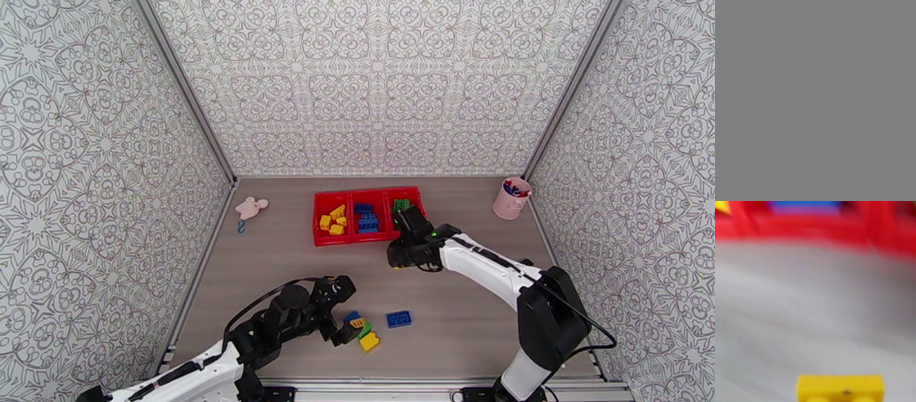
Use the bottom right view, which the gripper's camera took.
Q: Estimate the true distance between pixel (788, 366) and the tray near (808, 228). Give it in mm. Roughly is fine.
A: 126
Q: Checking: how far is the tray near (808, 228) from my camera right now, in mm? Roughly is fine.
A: 166
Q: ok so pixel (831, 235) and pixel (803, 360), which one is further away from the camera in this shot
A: pixel (803, 360)
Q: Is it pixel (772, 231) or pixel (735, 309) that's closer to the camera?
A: pixel (772, 231)
